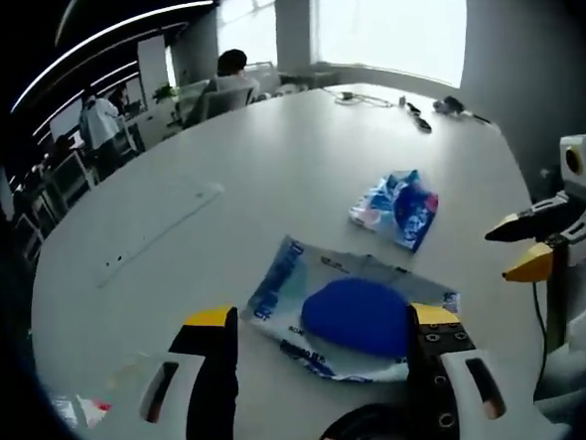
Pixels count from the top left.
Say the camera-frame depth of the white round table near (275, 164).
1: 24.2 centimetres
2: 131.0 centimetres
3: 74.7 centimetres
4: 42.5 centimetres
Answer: 4
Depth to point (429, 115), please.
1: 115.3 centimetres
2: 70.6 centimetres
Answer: 2
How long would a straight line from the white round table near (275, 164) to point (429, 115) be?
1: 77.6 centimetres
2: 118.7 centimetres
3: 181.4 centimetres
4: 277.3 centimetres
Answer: 1
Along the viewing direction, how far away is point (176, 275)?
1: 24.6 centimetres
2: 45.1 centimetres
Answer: 1
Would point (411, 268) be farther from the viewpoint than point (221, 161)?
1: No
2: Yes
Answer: 1
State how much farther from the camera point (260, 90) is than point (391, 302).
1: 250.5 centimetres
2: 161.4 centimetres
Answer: 2
